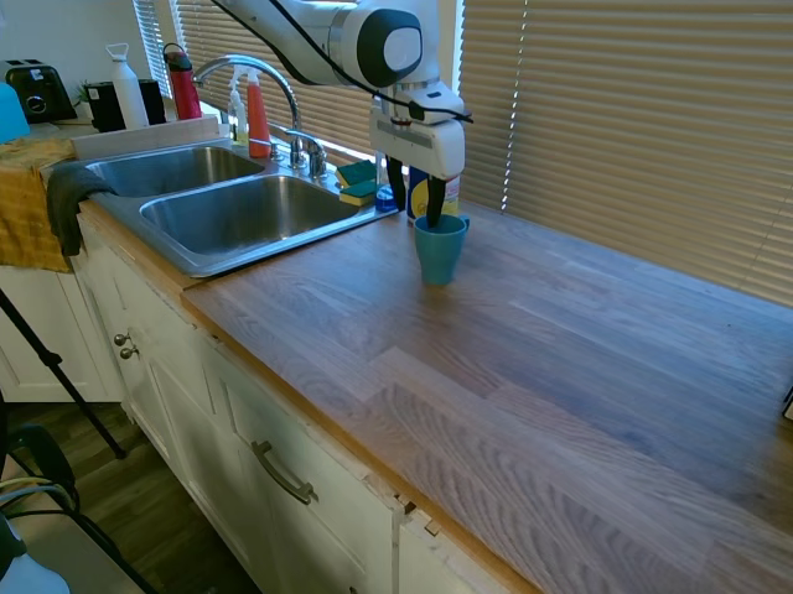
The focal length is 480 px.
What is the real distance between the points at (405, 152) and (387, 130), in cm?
5.3
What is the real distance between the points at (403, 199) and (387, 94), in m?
0.20
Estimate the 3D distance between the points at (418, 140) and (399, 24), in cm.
16.8
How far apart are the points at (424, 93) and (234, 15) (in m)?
0.24
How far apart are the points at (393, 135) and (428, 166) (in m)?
0.09
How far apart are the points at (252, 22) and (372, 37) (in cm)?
14.0
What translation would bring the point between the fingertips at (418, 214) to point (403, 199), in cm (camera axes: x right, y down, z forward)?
-2.4, -2.8, 1.9
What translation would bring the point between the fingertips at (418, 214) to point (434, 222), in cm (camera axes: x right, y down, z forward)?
2.4, 1.8, -3.9
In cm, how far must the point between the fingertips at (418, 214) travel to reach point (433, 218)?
5.3
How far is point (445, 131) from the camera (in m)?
0.64
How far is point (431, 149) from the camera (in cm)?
66.9
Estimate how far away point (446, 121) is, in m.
0.64
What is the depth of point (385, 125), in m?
0.75
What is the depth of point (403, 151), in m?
0.73
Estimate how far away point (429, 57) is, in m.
0.63
